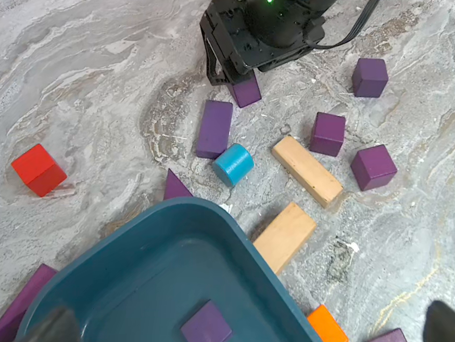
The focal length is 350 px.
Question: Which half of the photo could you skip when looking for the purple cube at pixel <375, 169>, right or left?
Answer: Left

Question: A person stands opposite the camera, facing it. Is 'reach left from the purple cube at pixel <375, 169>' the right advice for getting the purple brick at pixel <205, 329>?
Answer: No

